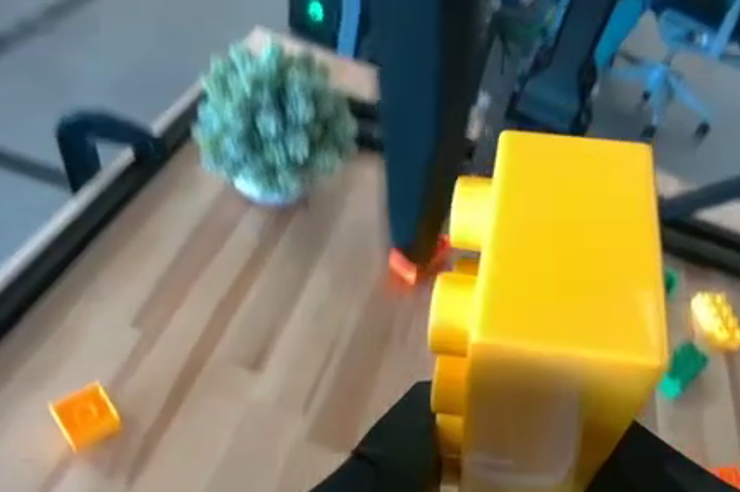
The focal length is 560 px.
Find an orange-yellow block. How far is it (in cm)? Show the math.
Location: (86, 415)
Edges: (74, 393), (98, 440)
Span in pixels = sqrt((98 - 74)^2 + (440 - 393)^2) = 53 px
Real span: about 3.8 cm
Distance from the camera = focal length * real span / span in pixels = 560 * 3.8 / 53 = 40.2 cm
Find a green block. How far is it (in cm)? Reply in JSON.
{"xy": [690, 360], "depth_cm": 57.1}
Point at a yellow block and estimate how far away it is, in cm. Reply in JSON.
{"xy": [549, 315], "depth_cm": 6.4}
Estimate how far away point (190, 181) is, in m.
0.574
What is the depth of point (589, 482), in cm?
8.1
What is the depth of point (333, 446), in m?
0.438
